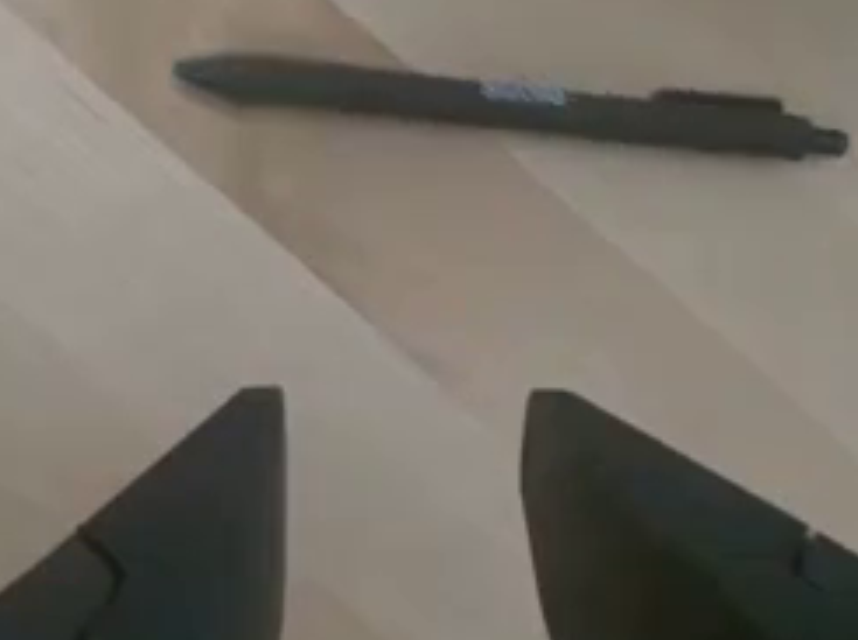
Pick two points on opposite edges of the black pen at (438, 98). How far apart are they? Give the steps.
Real size ≈ 14.5 cm
Edge pixels: (179, 77), (845, 133)
Size in the image = √((845 − 179)² + (133 − 77)²) = 668 px
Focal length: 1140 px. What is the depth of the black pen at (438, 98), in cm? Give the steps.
Distance = focal length × real size ÷ size in the image = 1140 × 14.5 ÷ 668 = 24.7 cm
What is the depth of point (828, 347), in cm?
24.2
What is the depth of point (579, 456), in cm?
9.3
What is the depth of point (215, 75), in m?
0.24
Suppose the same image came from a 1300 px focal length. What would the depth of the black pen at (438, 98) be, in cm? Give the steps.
Distance = focal length × real size ÷ size in the image = 1300 × 14.5 ÷ 668 = 28.2 cm
